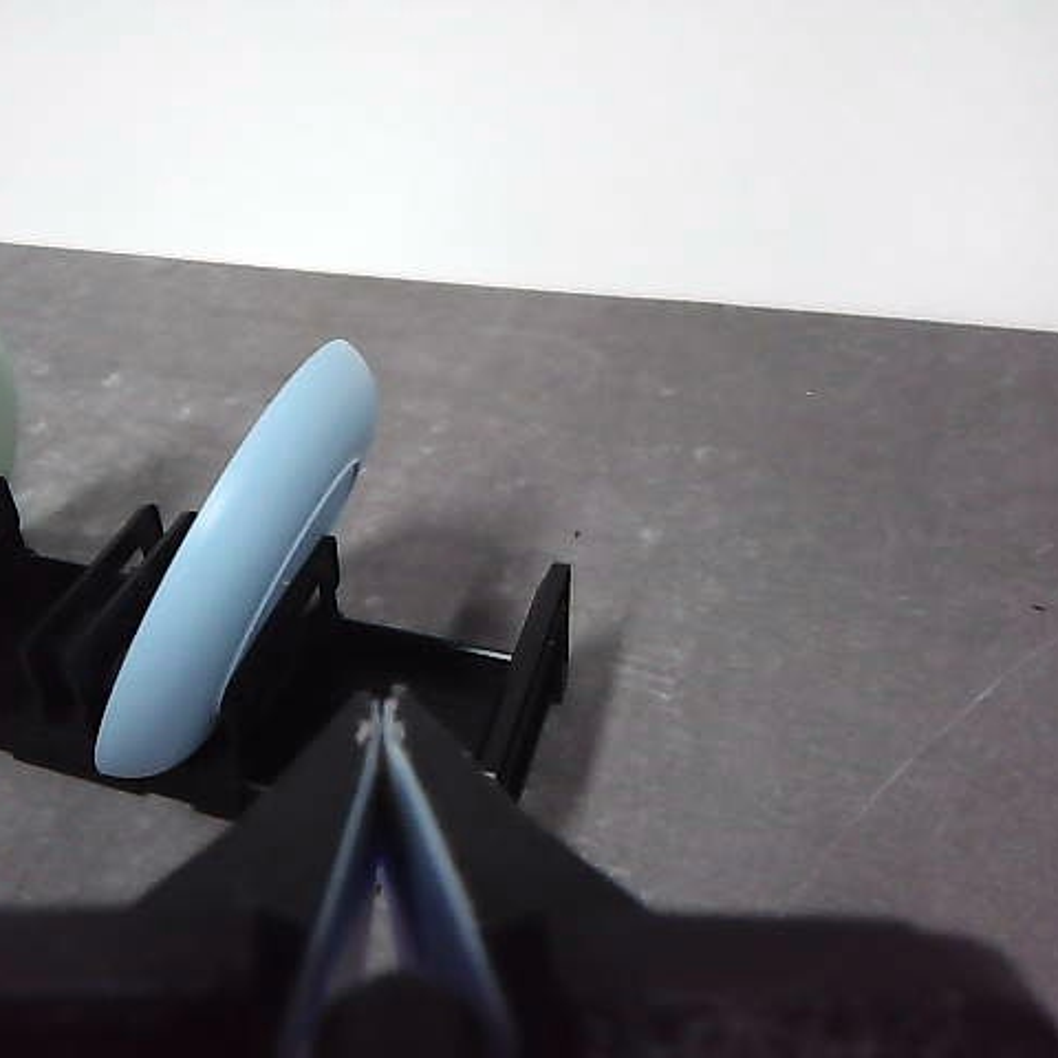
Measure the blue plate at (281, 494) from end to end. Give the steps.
Actual size ≈ 17.9 cm
Edge pixels: (113, 774), (361, 359)
Size in pixels = √((361 - 113)² + (774 - 359)²) = 483 px
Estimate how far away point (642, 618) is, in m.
0.507
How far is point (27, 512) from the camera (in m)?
0.625
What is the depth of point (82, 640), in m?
0.419
